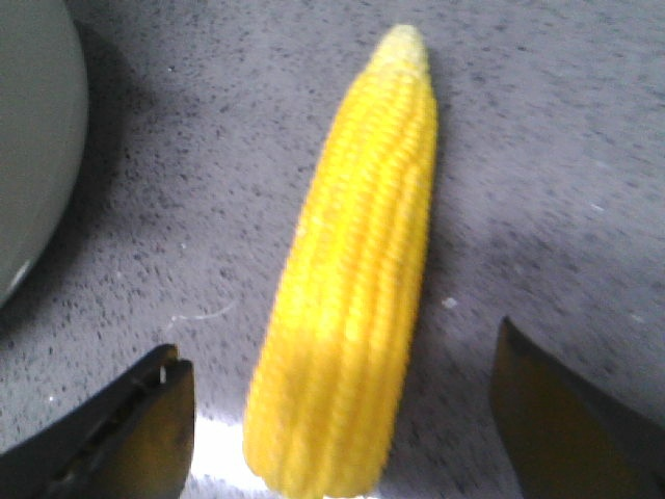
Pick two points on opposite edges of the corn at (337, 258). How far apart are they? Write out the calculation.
Actual size ≈ 4.8 cm
Opposite edges: (292, 249), (421, 277)
Size in the image = sqrt((421 - 292)^2 + (277 - 249)^2) = 132 px
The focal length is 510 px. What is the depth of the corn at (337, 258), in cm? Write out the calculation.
Distance = focal length * actual size / size in the image = 510 * 4.8 / 132 = 18.5 cm
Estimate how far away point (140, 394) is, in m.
0.091
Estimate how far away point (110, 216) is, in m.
0.244
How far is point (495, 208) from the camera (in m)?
0.218
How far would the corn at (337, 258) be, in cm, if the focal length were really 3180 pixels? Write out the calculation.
Distance = focal length * actual size / size in the image = 3180 * 4.8 / 132 = 115.6 cm
